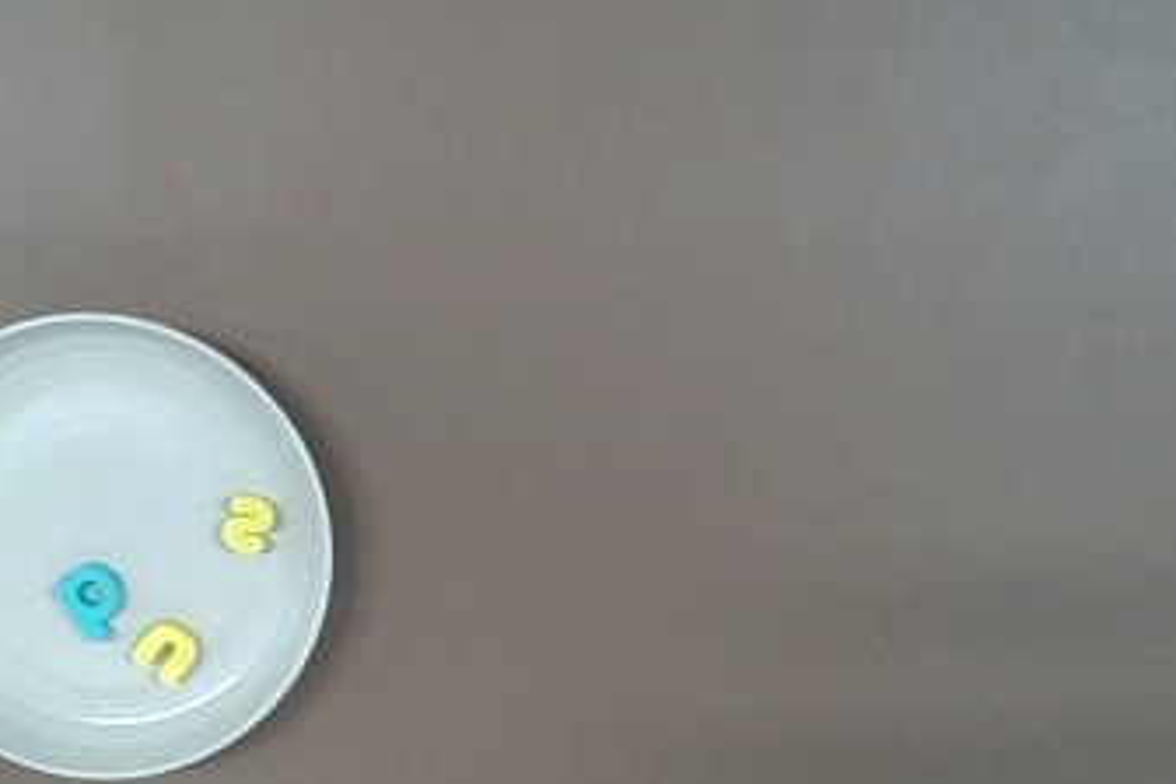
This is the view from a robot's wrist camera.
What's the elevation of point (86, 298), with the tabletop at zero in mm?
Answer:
0
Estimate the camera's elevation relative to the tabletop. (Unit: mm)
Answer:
574
